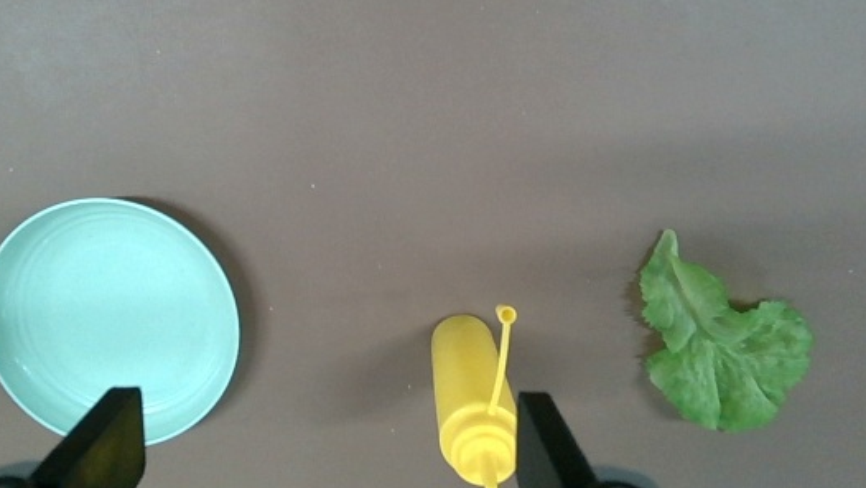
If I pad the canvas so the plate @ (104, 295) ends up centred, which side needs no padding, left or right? right
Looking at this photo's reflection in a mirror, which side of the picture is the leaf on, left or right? left
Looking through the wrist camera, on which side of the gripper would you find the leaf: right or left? right
